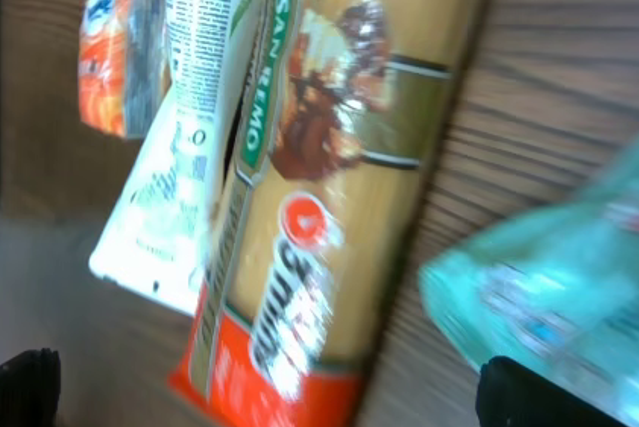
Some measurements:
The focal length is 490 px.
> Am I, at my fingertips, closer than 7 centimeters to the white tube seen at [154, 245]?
No.
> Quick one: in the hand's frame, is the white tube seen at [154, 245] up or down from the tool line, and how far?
Down by 4.7 centimeters.
